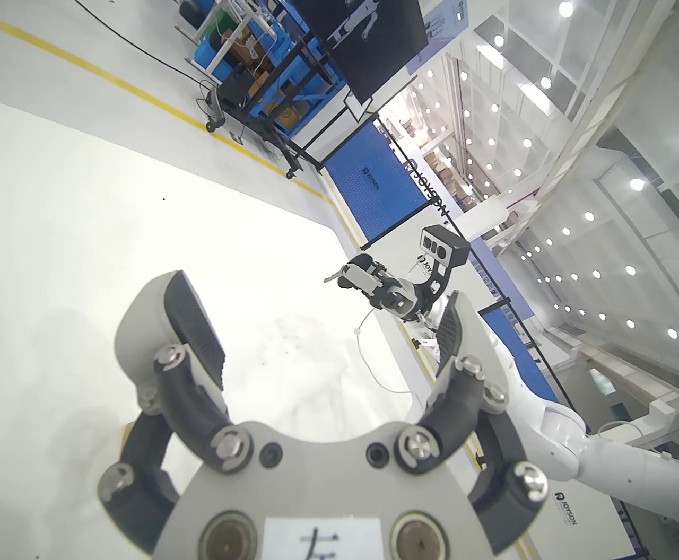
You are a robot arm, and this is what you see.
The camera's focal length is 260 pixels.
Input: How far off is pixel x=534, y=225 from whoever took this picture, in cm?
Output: It's about 546.0 cm away.
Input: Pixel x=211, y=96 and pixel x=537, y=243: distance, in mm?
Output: Straight line: 6680 mm.
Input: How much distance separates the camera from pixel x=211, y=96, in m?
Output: I'd say 2.086 m.
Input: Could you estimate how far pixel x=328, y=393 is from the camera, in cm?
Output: Roughly 43.6 cm from the viewpoint.
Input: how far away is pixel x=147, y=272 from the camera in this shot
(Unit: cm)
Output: Somewhere near 28.4 cm.
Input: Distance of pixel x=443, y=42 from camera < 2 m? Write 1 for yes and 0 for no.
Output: 0
